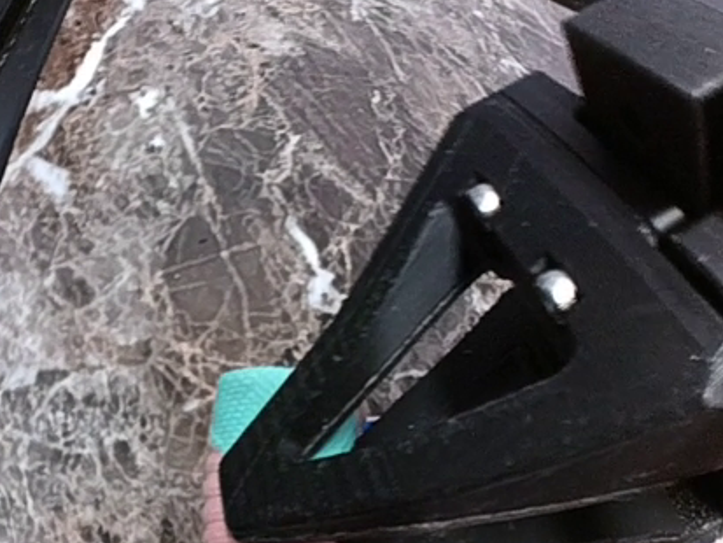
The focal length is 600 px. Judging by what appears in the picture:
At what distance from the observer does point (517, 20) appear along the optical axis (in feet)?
1.114

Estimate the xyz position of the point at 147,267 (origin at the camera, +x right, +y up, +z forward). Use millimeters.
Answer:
(-49, 1, 133)

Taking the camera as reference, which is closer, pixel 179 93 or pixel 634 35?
pixel 634 35

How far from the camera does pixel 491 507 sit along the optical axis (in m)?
0.071

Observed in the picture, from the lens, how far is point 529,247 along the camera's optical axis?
0.078 metres

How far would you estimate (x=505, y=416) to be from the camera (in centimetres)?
7.0

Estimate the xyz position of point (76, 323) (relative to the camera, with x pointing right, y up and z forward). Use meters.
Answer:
(-0.061, -0.010, 0.117)

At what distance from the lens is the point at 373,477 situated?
7.9 centimetres

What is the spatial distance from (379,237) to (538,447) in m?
0.114

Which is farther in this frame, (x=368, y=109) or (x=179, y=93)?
(x=368, y=109)

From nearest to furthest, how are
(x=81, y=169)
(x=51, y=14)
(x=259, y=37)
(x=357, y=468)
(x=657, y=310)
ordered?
(x=657, y=310) < (x=357, y=468) < (x=81, y=169) < (x=51, y=14) < (x=259, y=37)

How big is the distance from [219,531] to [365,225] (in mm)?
103

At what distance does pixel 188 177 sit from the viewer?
153 millimetres

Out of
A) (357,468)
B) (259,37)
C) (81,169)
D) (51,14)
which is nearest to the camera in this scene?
(357,468)

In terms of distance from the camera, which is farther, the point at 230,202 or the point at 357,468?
the point at 230,202

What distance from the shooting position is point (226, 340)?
133 millimetres

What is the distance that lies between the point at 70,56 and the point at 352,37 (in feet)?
0.378

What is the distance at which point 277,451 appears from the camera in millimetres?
92

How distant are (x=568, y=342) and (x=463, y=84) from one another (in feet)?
0.668

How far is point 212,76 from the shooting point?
18.0 centimetres

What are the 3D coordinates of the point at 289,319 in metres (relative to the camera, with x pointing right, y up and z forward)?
(-0.017, -0.012, 0.144)

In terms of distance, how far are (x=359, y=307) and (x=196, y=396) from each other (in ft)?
0.157

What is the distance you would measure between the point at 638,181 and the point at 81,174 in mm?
124
